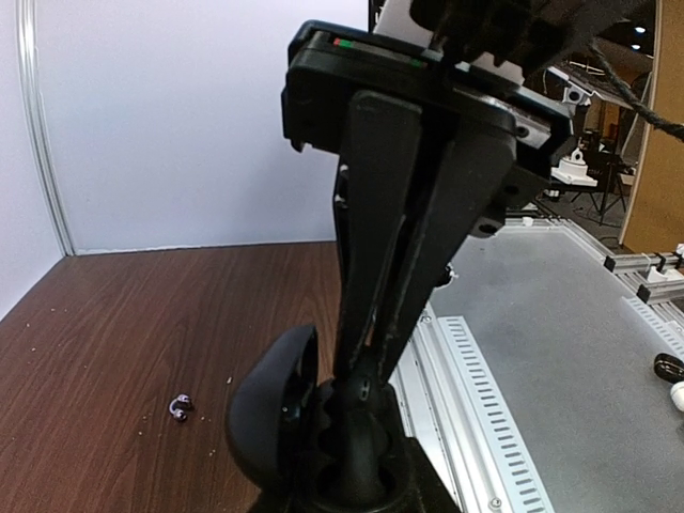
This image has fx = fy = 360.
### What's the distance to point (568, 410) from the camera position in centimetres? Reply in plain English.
From the lens, point (568, 410) is about 33.9 centimeters away.

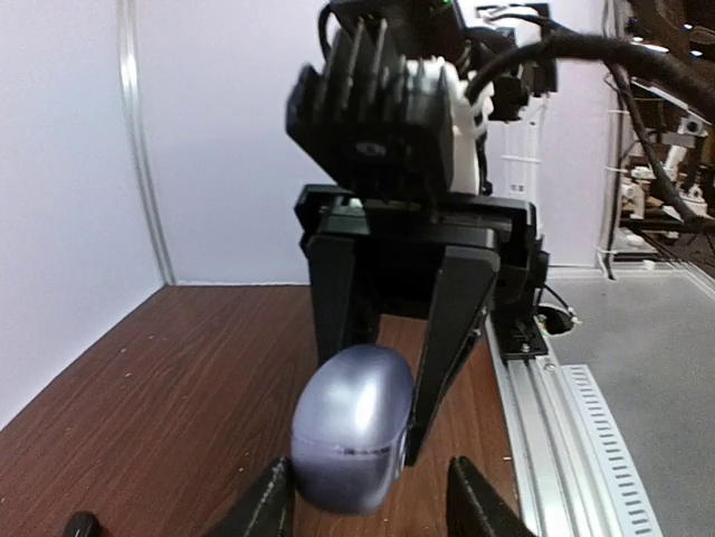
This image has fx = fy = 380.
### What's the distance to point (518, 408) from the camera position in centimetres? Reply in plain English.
From the lens, point (518, 408) is about 39.3 centimeters away.

